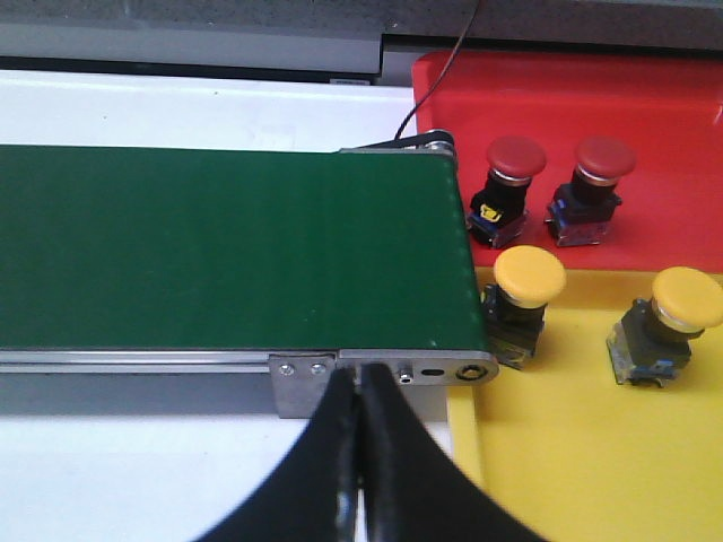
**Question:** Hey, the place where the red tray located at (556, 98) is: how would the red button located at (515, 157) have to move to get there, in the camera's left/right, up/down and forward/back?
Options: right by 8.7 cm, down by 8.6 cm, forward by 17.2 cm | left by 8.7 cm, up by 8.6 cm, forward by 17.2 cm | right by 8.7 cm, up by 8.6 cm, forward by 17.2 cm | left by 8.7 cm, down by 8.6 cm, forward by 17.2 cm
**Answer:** right by 8.7 cm, up by 8.6 cm, forward by 17.2 cm

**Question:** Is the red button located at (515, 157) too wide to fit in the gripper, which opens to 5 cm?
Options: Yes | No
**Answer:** No

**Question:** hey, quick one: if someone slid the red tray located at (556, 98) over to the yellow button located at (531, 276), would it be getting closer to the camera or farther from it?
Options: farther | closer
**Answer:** closer

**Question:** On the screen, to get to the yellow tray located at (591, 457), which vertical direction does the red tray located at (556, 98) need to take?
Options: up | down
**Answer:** down

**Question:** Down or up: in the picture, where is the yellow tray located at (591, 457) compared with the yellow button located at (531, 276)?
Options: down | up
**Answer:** down

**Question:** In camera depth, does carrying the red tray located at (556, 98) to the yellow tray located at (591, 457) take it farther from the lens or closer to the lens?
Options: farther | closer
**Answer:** closer

